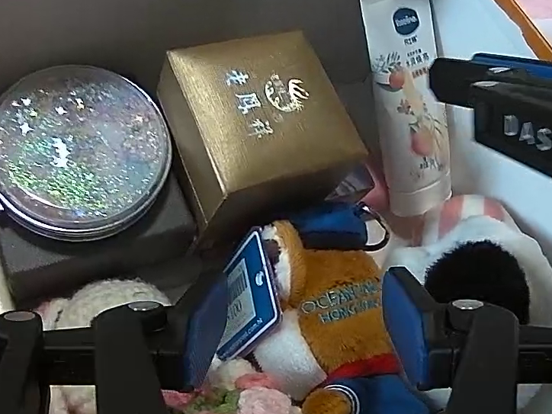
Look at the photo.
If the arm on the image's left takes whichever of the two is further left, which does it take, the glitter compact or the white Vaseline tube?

The glitter compact.

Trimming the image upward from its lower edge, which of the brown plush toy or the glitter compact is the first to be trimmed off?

The brown plush toy.

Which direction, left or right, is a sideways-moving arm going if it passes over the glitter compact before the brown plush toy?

Right.

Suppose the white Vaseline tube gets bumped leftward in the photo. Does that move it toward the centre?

Yes.

